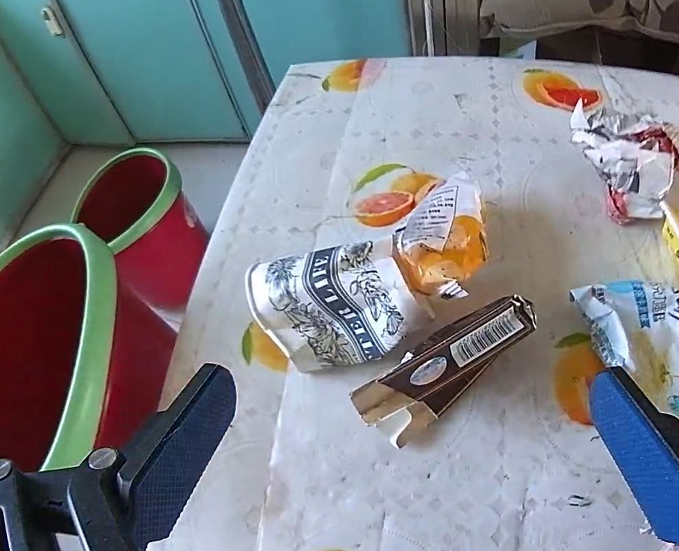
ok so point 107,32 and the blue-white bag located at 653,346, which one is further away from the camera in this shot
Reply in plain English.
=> I think point 107,32.
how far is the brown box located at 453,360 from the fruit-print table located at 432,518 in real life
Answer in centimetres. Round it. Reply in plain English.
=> Roughly 8 centimeters in a straight line.
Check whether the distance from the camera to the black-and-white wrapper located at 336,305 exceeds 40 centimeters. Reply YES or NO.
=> NO
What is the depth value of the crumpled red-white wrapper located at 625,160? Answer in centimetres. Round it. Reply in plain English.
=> Close to 20 centimeters.
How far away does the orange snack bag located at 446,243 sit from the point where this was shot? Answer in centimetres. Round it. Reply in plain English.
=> Estimated at 20 centimeters.
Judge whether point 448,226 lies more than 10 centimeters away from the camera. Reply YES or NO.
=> YES
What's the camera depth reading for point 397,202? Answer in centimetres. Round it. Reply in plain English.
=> It's roughly 28 centimeters from the lens.
